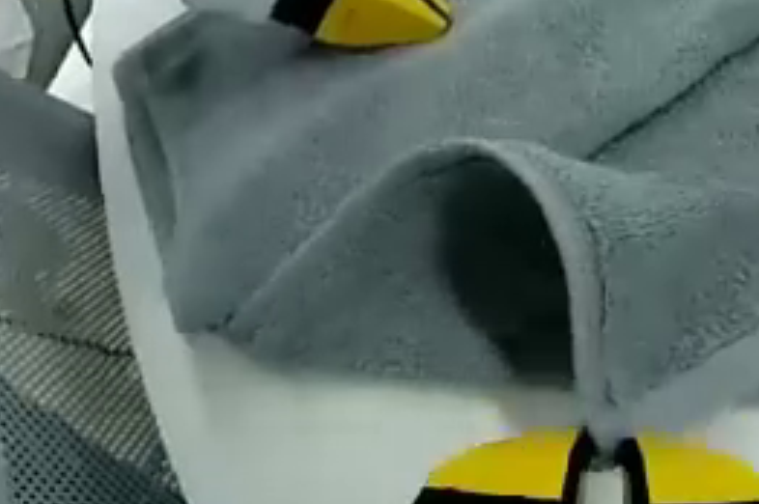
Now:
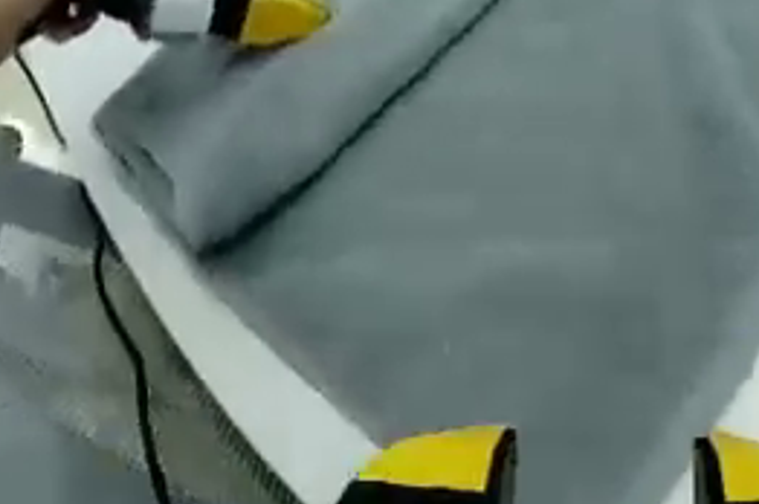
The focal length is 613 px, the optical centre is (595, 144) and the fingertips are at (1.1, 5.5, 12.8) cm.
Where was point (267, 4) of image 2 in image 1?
out of view
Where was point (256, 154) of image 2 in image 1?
[302, 204]
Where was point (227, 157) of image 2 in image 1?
[261, 196]
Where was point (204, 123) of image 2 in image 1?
[244, 132]
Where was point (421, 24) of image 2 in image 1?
[577, 92]
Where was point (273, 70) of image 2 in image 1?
[355, 88]
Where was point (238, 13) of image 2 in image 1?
out of view
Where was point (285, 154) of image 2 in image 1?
[343, 217]
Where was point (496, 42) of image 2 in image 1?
[690, 138]
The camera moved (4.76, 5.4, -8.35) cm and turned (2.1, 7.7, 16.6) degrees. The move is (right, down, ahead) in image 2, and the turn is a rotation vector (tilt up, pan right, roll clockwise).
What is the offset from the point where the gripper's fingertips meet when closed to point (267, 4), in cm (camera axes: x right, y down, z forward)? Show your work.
Same point in image 1: out of view, so can't triangulate
Estimated depth ~ 27.4 cm
Right of the camera ~ -16.6 cm
Down from the camera ~ -7.2 cm
From the fingertips = (right, down, depth) - fingertips = (-16.6, -7.2, 27.4) - (1.1, 5.5, 12.8) = (-17.7, -12.7, 14.6) cm
Between the fingers? no
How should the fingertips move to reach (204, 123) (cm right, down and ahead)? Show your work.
Same point in image 1: (244, 132)
Lens distortion: too large to triangulate
Estimated depth ~ 26.0 cm
Right of the camera ~ -19.4 cm
Down from the camera ~ -1.1 cm
From the fingertips = (right, down, depth) - fingertips = (-19.4, -1.1, 26.0) - (1.1, 5.5, 12.8) = (-20.5, -6.6, 13.2) cm
Between the fingers? no
